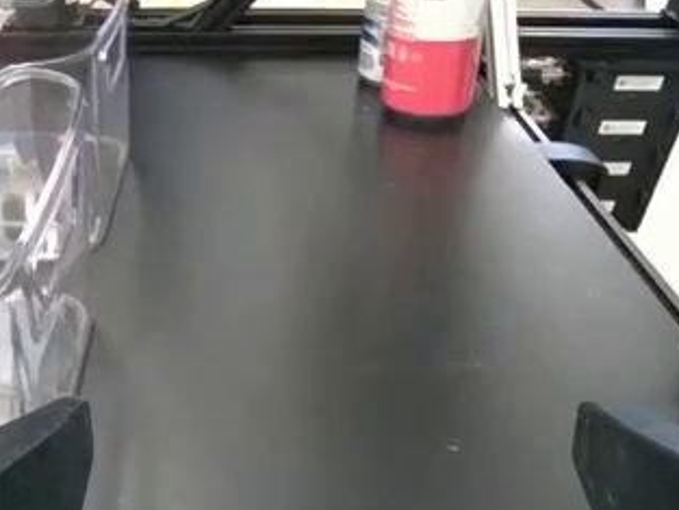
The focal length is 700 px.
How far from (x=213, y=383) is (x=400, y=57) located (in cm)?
30.0

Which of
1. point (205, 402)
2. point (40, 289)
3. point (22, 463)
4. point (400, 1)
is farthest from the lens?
point (400, 1)

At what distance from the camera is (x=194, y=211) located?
1.353 ft

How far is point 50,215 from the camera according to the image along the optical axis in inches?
8.57

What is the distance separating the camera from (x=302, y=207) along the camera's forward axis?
42.5 centimetres

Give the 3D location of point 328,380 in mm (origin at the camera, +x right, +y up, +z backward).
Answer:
(-5, -55, -306)

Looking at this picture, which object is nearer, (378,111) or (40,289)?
(40,289)

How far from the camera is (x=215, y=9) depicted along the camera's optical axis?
609mm

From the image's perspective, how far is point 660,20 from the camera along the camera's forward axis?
695 mm

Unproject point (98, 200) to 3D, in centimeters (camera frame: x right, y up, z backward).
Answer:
(-14.2, 3.2, -40.7)

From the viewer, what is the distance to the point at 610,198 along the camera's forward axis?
2.448 feet

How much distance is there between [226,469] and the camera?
0.262 metres

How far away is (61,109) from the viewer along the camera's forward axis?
0.982 feet

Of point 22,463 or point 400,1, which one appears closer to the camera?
point 22,463

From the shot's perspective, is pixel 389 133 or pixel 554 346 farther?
pixel 389 133

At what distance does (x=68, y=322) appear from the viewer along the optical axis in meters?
0.319

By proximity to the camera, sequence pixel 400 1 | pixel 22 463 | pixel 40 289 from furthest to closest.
pixel 400 1
pixel 40 289
pixel 22 463

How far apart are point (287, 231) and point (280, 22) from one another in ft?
1.020

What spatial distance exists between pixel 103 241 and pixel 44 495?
31.4 cm

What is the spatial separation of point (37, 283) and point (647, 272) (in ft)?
1.038

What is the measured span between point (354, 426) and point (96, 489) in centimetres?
10.5

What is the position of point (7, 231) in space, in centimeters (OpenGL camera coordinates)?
(-18.6, 1.4, -38.0)

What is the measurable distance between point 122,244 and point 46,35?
0.278 m
